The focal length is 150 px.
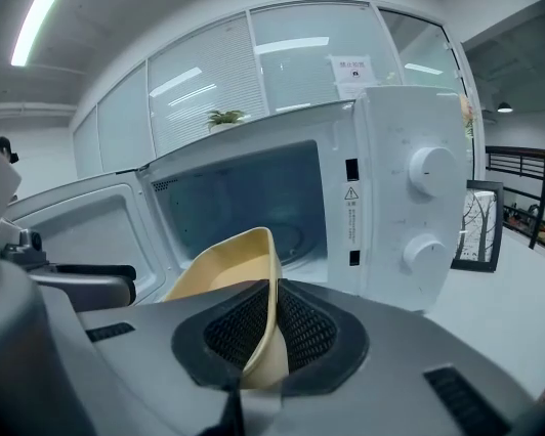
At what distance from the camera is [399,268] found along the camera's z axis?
4.98 inches

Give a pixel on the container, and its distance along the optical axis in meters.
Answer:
(232, 262), 0.204 meters

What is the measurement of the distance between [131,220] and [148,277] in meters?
0.109

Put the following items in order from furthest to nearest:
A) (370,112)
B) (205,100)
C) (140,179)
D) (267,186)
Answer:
(205,100)
(267,186)
(140,179)
(370,112)

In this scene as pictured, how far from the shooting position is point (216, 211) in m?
0.434

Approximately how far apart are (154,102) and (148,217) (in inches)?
61.43

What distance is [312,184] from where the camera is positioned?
39.7cm

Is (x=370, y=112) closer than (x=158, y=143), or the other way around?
(x=370, y=112)

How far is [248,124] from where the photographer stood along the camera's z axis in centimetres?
14.9

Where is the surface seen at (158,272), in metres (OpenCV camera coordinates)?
(-0.214, 0.107, 0.249)

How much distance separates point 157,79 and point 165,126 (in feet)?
1.712

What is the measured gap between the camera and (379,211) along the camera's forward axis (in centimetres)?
12.0

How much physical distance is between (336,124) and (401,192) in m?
0.086

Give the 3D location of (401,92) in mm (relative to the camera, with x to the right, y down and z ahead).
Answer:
(99, -93, 75)

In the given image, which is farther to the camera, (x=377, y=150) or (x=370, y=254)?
(x=370, y=254)

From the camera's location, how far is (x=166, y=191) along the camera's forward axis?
0.862 feet

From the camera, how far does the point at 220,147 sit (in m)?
0.169

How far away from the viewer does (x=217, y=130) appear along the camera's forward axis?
25.7 centimetres
